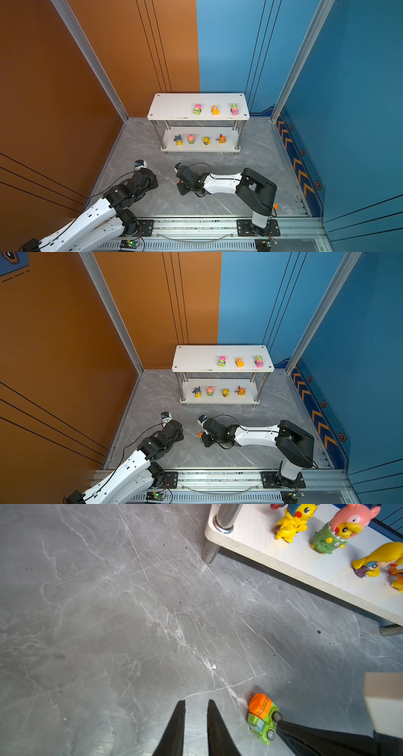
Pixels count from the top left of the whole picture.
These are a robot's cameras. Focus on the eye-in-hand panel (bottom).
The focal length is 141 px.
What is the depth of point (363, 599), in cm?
23.9
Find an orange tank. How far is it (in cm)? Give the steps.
Pixel: (259, 704)
Edges: (255, 715), (265, 695)
Size in pixels = √((265 − 255)² + (715 − 695)²) = 22 px
Real size ≈ 2.9 cm
Distance from the camera = focal length × real size / size in pixels = 141 × 2.9 / 22 = 18.6 cm
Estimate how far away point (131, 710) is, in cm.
17.1
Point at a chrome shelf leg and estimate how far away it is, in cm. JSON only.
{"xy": [210, 553], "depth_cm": 23.2}
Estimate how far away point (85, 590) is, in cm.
18.9
